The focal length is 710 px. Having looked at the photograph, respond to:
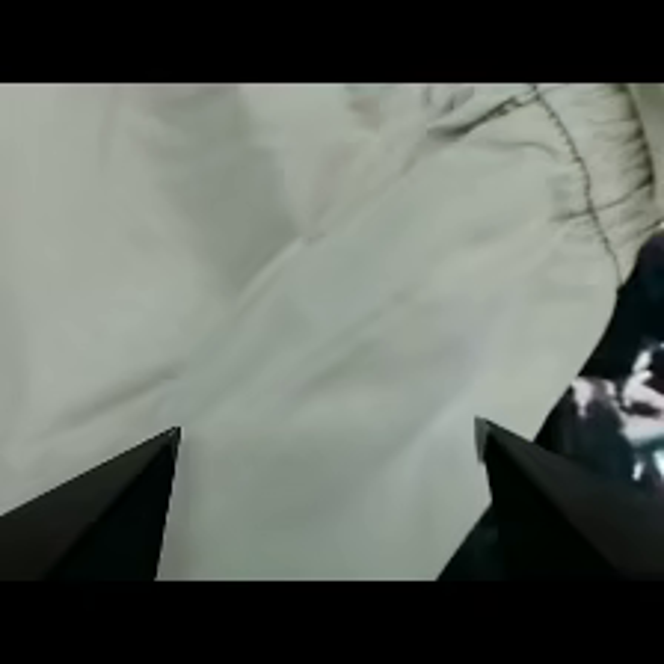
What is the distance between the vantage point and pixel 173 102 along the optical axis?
9.30 inches

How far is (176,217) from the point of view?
0.798 feet

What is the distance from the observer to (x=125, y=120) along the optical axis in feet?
0.786

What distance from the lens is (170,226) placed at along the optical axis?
24.4 cm
